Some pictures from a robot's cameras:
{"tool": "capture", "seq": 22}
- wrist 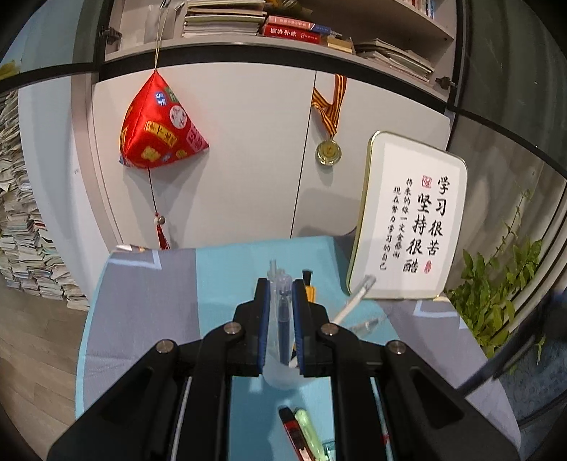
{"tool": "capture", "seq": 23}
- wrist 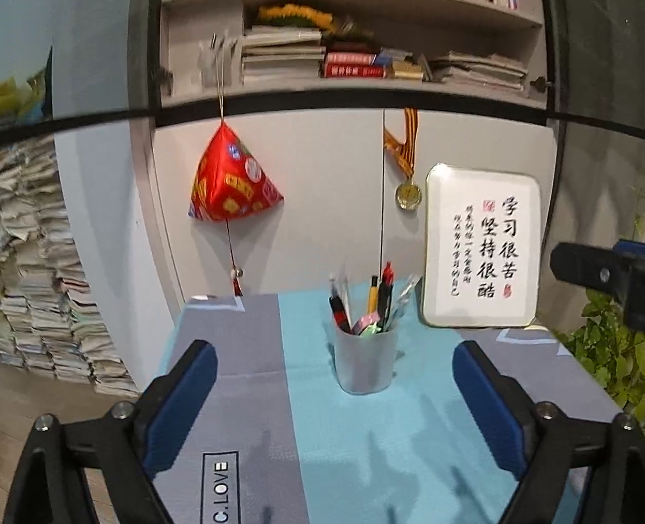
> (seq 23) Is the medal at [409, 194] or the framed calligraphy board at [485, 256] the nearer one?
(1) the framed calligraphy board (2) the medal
(1)
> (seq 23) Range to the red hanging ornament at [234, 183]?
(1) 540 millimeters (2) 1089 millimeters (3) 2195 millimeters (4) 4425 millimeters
(1)
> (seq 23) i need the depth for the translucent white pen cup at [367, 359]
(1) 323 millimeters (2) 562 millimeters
(1)
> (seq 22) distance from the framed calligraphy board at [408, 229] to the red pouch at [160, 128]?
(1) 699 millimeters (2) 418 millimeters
(2)
